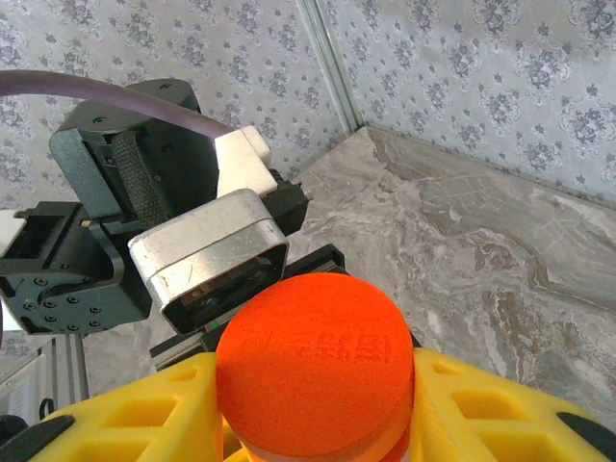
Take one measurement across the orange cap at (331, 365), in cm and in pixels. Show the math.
Real span ≈ 4.4 cm
Edge pixels: (217, 362), (411, 368)
Span in the image = √((411 - 217)² + (368 - 362)²) = 194 px
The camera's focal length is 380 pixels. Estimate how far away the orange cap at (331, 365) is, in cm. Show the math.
Distance = focal length × real span / span in the image = 380 × 4.4 / 194 = 8.6 cm
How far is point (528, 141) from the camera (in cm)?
52.6
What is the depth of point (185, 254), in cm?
10.4
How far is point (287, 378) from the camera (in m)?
0.081
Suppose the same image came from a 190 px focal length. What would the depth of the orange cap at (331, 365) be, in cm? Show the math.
Distance = focal length × real span / span in the image = 190 × 4.4 / 194 = 4.3 cm
